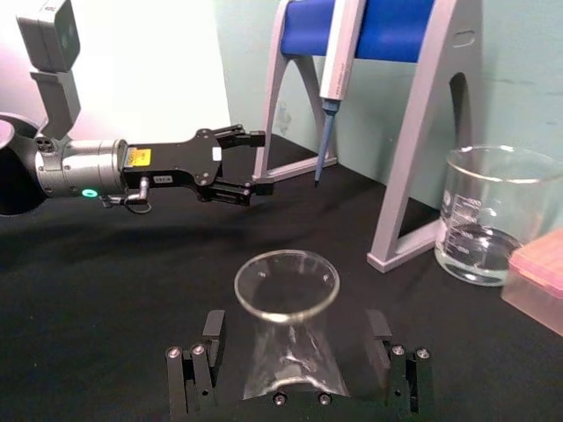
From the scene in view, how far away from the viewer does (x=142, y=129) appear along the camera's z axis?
101.1cm

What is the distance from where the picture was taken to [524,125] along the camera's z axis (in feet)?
1.15

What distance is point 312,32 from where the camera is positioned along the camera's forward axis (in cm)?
44.2

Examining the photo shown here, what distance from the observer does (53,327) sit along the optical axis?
334 millimetres

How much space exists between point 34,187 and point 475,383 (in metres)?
0.42

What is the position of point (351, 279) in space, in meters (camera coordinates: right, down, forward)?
(0.076, 0.072, 0.365)

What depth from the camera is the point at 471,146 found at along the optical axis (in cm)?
36.4

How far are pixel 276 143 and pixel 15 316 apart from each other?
1.873 feet

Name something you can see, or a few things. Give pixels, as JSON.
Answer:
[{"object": "flask", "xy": [287, 304]}]

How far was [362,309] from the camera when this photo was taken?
32.7cm

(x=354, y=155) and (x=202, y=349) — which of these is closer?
(x=202, y=349)

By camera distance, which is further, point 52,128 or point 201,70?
point 201,70

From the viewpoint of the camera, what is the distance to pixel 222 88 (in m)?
1.06

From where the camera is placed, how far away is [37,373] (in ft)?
0.95

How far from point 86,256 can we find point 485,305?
0.46 metres

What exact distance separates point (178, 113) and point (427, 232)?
2.796 feet

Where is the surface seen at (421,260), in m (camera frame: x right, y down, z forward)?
(0.158, 0.055, 0.383)

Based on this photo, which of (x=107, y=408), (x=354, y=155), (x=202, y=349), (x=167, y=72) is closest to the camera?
(x=202, y=349)
